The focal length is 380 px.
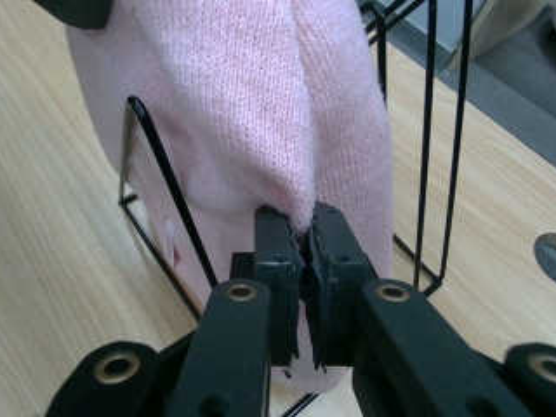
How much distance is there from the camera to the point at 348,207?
0.135m

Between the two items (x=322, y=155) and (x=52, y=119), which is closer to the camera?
(x=322, y=155)

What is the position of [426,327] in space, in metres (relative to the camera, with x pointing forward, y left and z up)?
(0.062, -0.024, -0.019)

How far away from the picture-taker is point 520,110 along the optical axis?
4.283ft

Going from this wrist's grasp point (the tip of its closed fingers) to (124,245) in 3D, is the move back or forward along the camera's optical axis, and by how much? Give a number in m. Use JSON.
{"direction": "forward", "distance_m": 0.155}

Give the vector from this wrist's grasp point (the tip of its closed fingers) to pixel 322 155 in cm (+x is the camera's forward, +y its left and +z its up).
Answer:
(0.2, -0.9, 2.3)

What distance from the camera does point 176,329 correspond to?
24.3cm

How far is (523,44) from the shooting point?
151.3cm

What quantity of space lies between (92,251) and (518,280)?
31.7 cm

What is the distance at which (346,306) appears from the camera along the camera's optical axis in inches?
3.07

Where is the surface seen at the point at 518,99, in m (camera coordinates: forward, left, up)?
(1.333, -0.832, 0.377)

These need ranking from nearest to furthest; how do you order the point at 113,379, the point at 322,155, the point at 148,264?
the point at 113,379 < the point at 322,155 < the point at 148,264

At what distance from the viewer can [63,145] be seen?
0.307 meters

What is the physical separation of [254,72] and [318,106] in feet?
0.066

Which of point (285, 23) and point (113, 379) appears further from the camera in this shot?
point (285, 23)

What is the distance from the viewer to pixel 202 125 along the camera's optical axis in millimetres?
93

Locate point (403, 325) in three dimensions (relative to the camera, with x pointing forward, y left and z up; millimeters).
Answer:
(62, -20, -19)

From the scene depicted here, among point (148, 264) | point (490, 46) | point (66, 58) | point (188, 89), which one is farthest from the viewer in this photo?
point (490, 46)

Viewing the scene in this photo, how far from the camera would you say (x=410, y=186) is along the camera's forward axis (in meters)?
0.328

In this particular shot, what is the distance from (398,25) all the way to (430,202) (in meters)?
1.324

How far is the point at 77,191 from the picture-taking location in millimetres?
285

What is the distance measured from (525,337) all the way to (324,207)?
243 mm

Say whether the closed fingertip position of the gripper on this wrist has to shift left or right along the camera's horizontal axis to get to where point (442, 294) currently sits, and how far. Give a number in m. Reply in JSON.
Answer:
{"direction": "right", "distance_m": 0.115}

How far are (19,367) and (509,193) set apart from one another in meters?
0.393

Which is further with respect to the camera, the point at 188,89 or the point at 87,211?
the point at 87,211

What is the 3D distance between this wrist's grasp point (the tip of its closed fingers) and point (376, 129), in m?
0.041

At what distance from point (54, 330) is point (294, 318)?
0.708 ft
